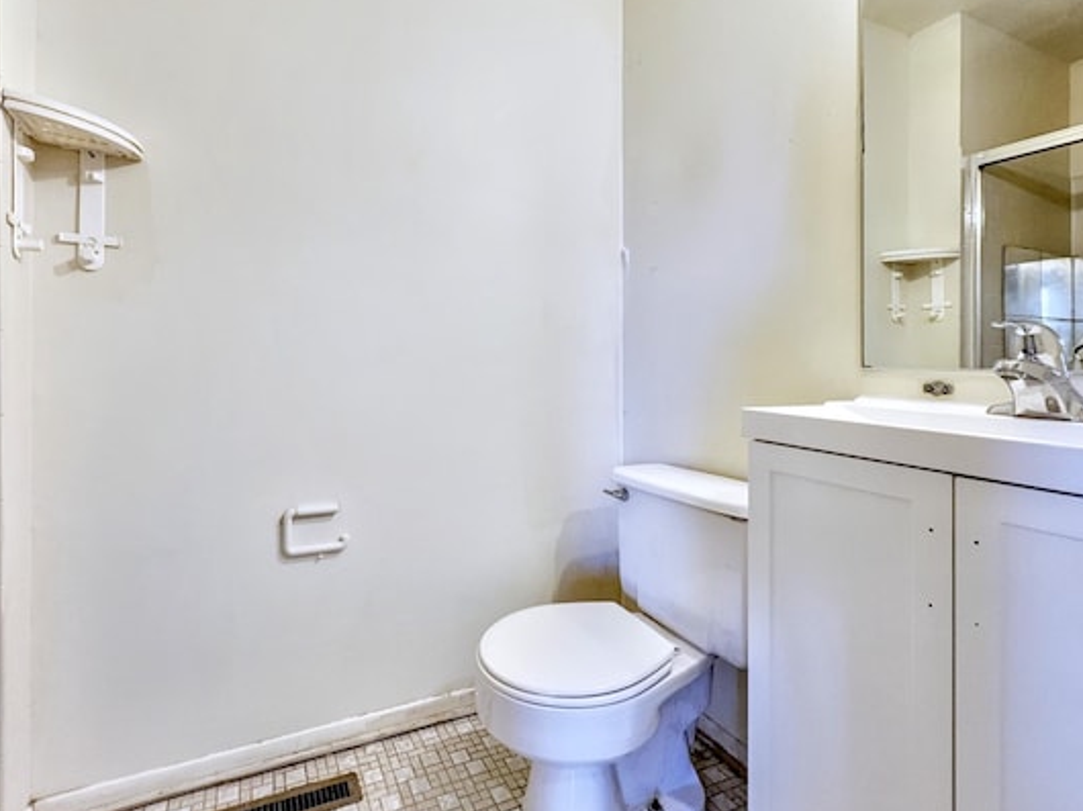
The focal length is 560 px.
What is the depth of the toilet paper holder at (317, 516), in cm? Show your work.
Opposite edges: (278, 536), (349, 536)
Actual size ≈ 18.2 cm
Size in the image = 349 − 278 = 71 px
Depth = focal length × actual size ÷ size in the image = 560 × 18.2 ÷ 71 = 143.5 cm
